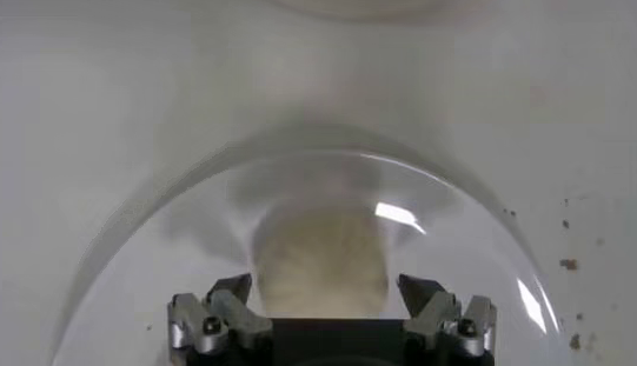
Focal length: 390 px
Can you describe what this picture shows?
A robot gripper with open fingers reaches over a shiny white plate with a pale, bun-like item on it, and there are brown crumbs on the white surface to the right.

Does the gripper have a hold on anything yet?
It doesn't appear to be holding anything, as its fingers are open on either side of a rounded item.

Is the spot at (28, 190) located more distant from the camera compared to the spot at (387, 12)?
no

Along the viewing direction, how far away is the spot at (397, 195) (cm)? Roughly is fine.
24

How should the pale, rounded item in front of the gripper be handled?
Close the fingers gently around its sides, since it looks soft and could be squashed.

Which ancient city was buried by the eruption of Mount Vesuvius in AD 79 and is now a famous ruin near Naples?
It was Pompeii.

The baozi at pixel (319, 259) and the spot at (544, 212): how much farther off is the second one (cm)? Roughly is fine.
4

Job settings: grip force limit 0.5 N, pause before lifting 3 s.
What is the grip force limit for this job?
The grip force limit is 0.5 N.

